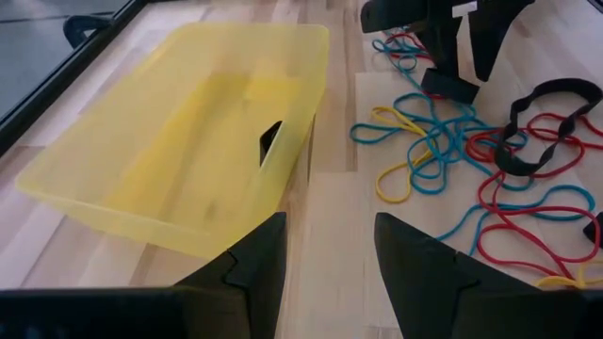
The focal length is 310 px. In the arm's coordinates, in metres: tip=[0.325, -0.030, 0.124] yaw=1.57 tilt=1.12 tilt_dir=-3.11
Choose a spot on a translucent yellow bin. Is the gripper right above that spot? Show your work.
Translucent yellow bin: pixel (152, 172)
Spot straight below the gripper: (334, 331)
Gap right in the picture ≈ -0.173 m
Gap up in the picture ≈ 0.151 m
Picture right, in the arm's axes = (cos(yaw), sin(yaw)) = (cos(1.57), sin(1.57)) = (0.001, 1.000)
Picture up, in the arm's axes = (-sin(yaw), cos(yaw)) = (-1.000, 0.001)
Move = gap right × picture right + gap up × picture up = -0.173 × (0.001, 1.000) + 0.151 × (-1.000, 0.001) = (-0.151, -0.173) m
New position = tip + move = (0.325, -0.030) + (-0.151, -0.173) = (0.174, -0.203) m
Length of the move = √((-0.151)² + (-0.173)²) = 0.230 m
Lined up (within 0.02 m)? 0.230 ≥ 0.02, so no
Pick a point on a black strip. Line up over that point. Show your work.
Black strip: pixel (522, 169)
Spot straight below the gripper: (334, 331)
Gap right in the picture ≈ 0.163 m
Gap up in the picture ≈ 0.113 m
Picture right, in the arm's axes = (cos(yaw), sin(yaw)) = (cos(1.57), sin(1.57)) = (0.001, 1.000)
Picture up, in the arm's axes = (-sin(yaw), cos(yaw)) = (-1.000, 0.001)
Move = gap right × picture right + gap up × picture up = 0.163 × (0.001, 1.000) + 0.113 × (-1.000, 0.001) = (-0.113, 0.163) m
New position = tip + move = (0.325, -0.030) + (-0.113, 0.163) = (0.212, 0.133) m
Length of the move = √((-0.113)² + 0.163²) = 0.198 m
Already lined up (within 0.02 m)? 0.198 ≥ 0.02, so no
